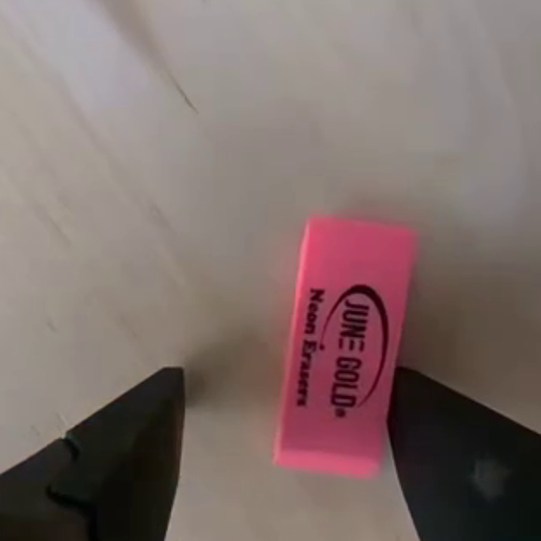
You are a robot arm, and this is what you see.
### Compute the real length of the pink eraser located at (344, 348).
approximately 4.6 centimeters

### camera to the pink eraser located at (344, 348) distance pls
approximately 10.0 centimeters

### Hey, how wide's the pink eraser located at (344, 348)?
approximately 1.9 centimeters

